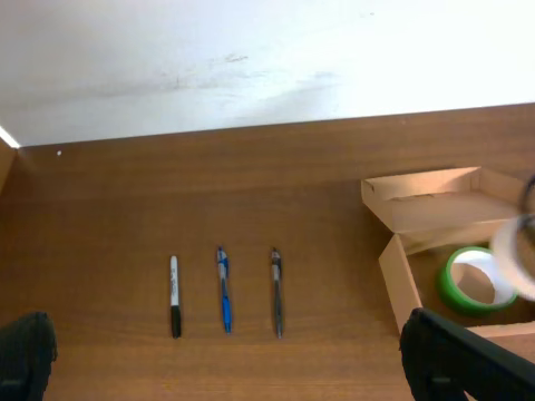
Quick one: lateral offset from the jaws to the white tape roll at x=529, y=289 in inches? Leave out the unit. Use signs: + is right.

12.7

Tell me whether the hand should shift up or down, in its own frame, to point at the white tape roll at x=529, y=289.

down

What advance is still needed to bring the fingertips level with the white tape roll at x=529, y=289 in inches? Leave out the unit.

9.3

